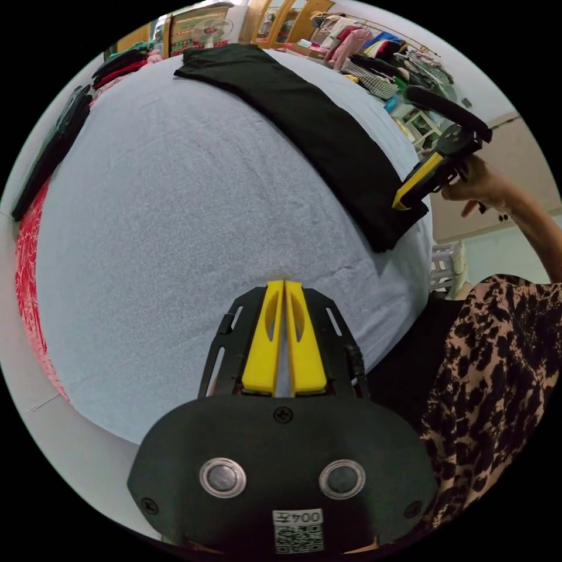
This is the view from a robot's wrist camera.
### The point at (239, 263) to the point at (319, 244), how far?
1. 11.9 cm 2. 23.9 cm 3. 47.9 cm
1.

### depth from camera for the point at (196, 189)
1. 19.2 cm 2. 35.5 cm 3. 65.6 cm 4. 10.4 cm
1.

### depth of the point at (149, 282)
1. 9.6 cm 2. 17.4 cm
2.

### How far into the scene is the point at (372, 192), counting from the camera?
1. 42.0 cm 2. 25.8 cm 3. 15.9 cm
2.

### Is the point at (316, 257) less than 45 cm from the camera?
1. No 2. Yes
2.

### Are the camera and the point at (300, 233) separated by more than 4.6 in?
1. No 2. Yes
2.

